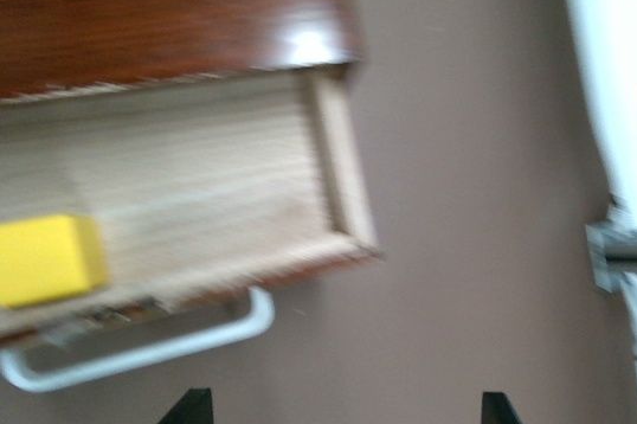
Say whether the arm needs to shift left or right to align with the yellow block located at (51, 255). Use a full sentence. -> For alignment with the yellow block located at (51, 255), the direction of travel is left.
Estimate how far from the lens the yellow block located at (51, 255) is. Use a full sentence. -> The yellow block located at (51, 255) lies at roughly 26.8 centimetres from the camera.
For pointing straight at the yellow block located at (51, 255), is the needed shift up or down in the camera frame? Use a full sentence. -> To line up on the yellow block located at (51, 255), the camera view shows the gripper should go up.
